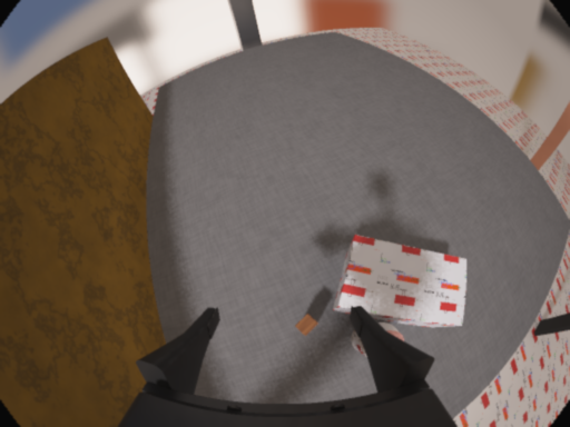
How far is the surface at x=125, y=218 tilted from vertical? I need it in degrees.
0 deg

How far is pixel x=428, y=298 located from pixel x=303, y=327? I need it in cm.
15.6 centimeters

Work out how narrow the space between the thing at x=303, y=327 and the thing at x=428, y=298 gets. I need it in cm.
2.9 centimeters

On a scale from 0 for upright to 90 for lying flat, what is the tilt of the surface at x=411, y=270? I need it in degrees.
90 deg

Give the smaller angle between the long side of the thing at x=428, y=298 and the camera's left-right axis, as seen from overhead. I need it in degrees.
18 deg

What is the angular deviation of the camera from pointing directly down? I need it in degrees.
30 deg

